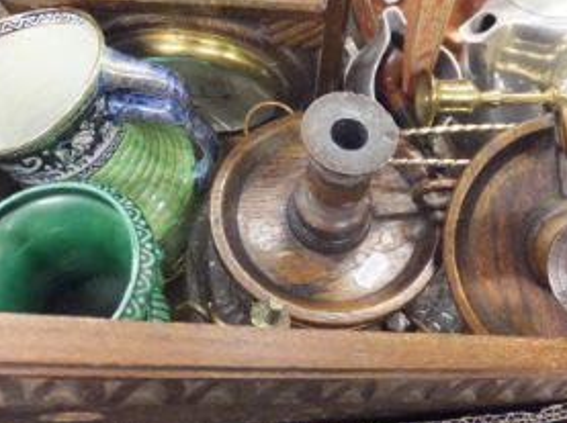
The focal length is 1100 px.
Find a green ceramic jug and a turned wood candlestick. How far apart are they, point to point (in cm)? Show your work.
Green ceramic jug: at (60, 258), depth ≈ 64.3 cm
Turned wood candlestick: at (324, 215), depth ≈ 64.1 cm
Difference in the image plane ≈ 15.7 cm
Depth difference = 64.3 - 64.1 = 0.2 cm
Total distance = √(difference in the image plane² + depth difference²) = √(15.7² + 0.2²) = 15.7 cm
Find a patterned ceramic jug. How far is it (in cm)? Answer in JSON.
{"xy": [64, 111], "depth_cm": 60.8}
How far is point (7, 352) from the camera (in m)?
0.462
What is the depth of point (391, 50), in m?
0.726
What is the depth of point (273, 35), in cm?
70.0
